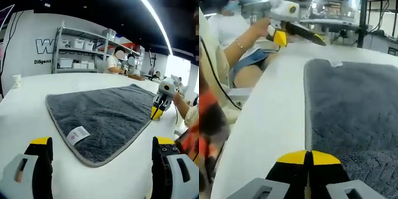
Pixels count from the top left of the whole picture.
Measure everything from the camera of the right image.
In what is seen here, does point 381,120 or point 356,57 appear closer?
point 381,120

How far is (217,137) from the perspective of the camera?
0.19 metres

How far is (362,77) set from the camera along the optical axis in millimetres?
267

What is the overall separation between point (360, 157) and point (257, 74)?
73.4cm

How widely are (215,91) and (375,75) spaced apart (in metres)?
0.41

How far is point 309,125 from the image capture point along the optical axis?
157 millimetres

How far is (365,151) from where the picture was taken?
119 millimetres

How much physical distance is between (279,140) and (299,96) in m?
0.09

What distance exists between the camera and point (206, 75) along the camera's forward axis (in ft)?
0.60

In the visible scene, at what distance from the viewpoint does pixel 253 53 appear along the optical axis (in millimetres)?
835

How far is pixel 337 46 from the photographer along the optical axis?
1.716 feet

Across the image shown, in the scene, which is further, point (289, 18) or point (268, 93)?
point (289, 18)

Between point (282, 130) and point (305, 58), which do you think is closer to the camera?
point (282, 130)

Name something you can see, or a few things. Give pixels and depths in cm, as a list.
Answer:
- towel (383, 119): 15.6 cm

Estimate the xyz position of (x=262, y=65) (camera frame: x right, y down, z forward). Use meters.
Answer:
(-0.262, -0.241, 0.817)

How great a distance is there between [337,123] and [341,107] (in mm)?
34

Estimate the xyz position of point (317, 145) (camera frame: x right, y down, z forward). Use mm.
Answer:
(22, 54, 134)

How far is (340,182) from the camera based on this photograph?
0.186 ft
